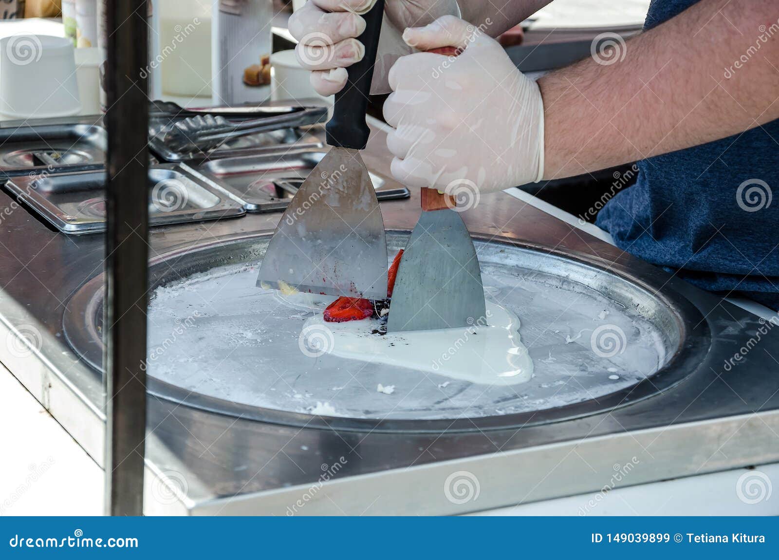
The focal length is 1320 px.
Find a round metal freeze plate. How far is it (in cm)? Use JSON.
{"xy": [289, 382], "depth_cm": 89.4}
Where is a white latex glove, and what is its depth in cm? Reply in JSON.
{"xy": [463, 114], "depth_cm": 91.2}
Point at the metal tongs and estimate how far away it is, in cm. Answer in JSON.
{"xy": [225, 128], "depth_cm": 131.9}
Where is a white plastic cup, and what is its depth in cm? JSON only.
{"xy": [89, 79], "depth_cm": 152.0}
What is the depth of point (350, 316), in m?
0.976
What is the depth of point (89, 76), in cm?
151.9
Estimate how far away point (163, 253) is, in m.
1.056
